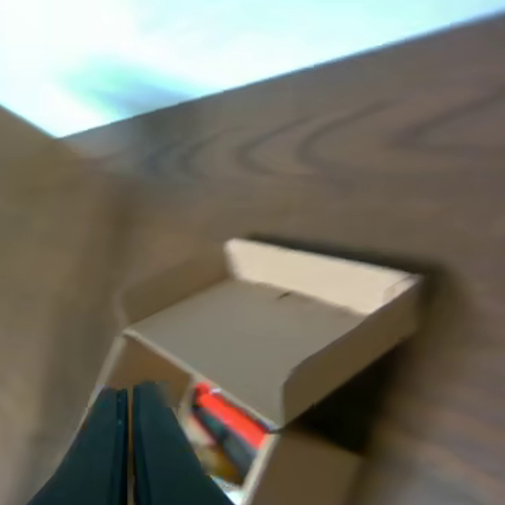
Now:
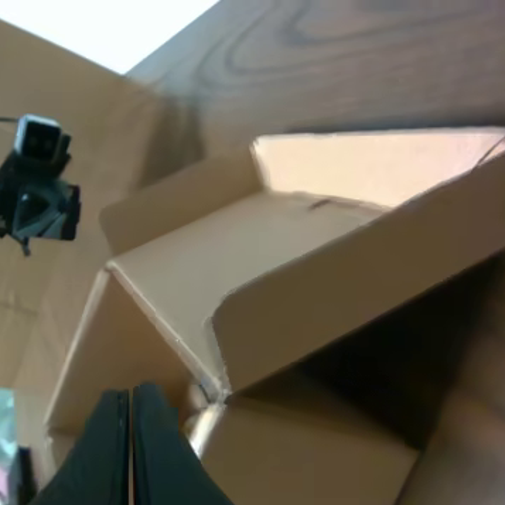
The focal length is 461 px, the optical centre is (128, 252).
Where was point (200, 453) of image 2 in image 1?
[260, 464]
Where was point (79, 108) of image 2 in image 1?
[17, 165]
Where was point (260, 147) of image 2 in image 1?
[234, 248]
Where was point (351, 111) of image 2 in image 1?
[298, 230]
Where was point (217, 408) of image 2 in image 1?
[273, 436]
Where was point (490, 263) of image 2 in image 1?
[394, 344]
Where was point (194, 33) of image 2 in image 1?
[145, 126]
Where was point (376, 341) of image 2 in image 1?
hidden
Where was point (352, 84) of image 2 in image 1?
[297, 211]
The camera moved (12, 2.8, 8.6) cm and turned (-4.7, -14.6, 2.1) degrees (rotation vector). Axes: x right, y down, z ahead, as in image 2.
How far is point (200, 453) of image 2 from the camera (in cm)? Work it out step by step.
In image 1: (260, 464)
Lens distortion: small
Corrected for the turn = (260, 464) rotated by (4.7, 14.6, -2.1) degrees = (401, 433)
Parallax in x = 401 - 200 = 201 px
Pixels from centre = 401 - 128 = 273 px
Depth = (focal length * move right - pixels from centre * move ahead) / parallax = (461 * 12 - 273 * 8.6) / 201 = (5532 - 2347.8) / 201 = 3184.2 / 201 = 15.8 cm
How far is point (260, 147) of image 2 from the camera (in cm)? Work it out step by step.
In image 1: (234, 248)
Lens distortion: small
Corrected for the turn = (234, 248) rotated by (4.7, 14.6, -2.1) degrees = (368, 201)
Parallax in x = 368 - 260 = 108 px
Pixels from centre = 368 - 128 = 240 px
Depth = (focal length * move right - pixels from centre * move ahead) / parallax = (461 * 12 - 240 * 8.6) / 108 = (5532 - 2064) / 108 = 3468 / 108 = 32.1 cm
